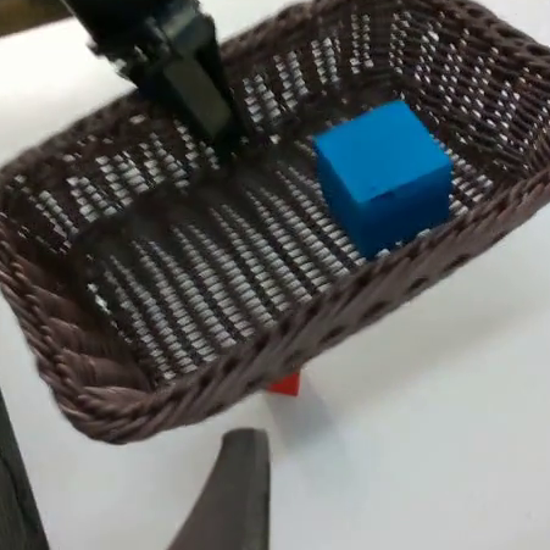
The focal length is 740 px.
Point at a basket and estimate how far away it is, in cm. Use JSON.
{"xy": [176, 276], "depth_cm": 46.9}
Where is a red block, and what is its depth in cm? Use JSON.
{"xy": [289, 388], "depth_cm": 55.6}
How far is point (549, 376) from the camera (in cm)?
56.9
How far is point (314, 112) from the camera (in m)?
0.520
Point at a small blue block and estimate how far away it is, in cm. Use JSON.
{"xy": [384, 172], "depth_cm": 40.6}
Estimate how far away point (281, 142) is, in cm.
51.3
